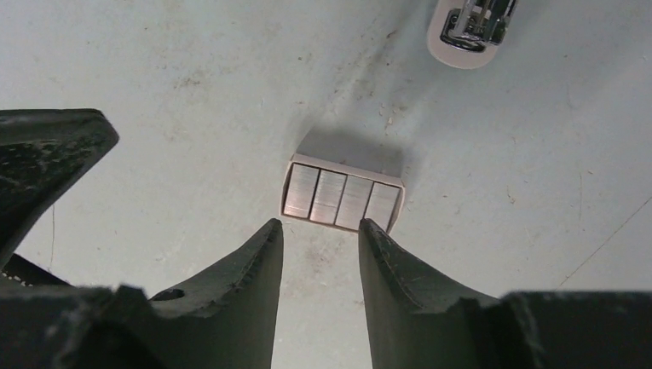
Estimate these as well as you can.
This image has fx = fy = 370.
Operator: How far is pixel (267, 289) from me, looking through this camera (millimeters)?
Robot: 106 millimeters
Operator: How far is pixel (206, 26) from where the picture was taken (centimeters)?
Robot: 16.4 centimeters
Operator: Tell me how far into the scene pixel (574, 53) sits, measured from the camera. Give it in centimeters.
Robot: 16.0 centimeters
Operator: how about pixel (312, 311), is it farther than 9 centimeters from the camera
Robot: yep
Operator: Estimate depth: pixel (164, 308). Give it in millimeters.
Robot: 63 millimeters
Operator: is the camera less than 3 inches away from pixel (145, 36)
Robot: nope
